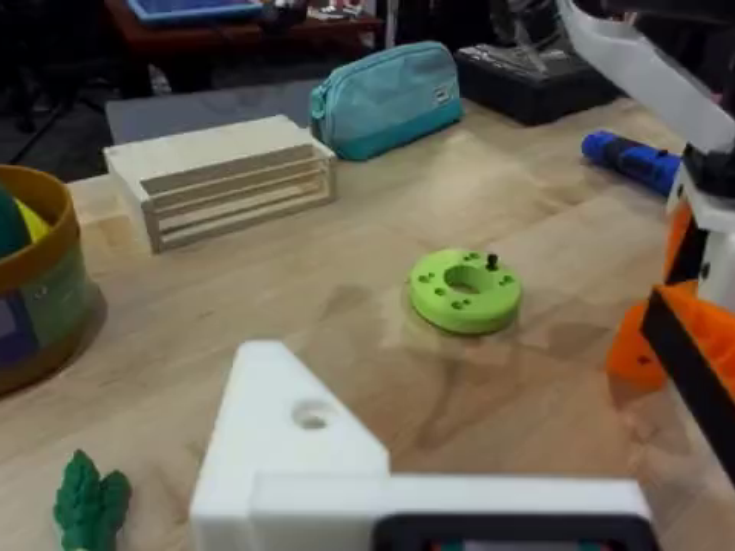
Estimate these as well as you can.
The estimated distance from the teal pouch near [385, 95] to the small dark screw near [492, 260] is 28.6 centimetres.
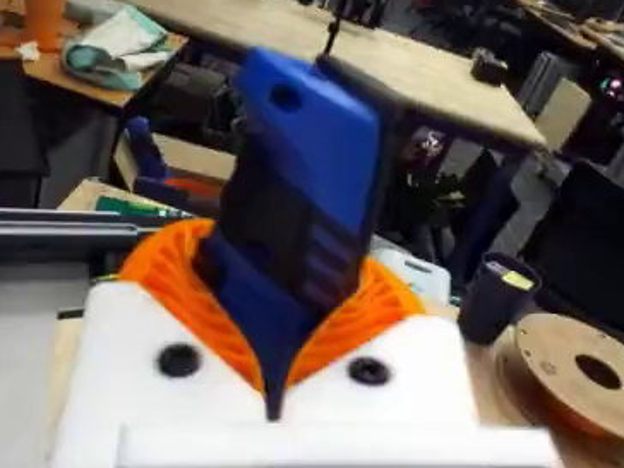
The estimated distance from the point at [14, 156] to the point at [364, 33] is 236.6 centimetres.
